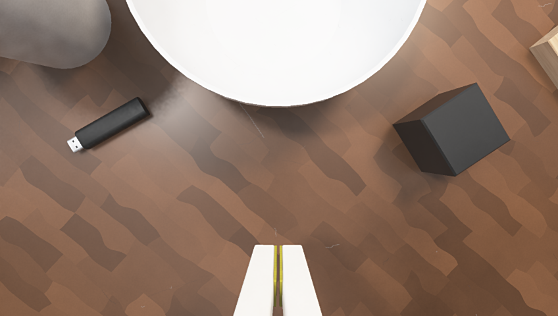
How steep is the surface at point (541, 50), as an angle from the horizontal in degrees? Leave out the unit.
90

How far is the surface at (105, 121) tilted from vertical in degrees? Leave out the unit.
88

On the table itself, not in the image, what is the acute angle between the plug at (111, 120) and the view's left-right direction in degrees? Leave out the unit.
30

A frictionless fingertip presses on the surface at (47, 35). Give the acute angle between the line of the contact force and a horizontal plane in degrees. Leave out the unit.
6

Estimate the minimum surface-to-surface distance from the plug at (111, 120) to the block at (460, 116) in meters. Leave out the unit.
0.145

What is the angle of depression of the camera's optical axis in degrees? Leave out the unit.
87

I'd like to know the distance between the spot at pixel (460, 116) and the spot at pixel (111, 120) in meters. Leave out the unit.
0.187

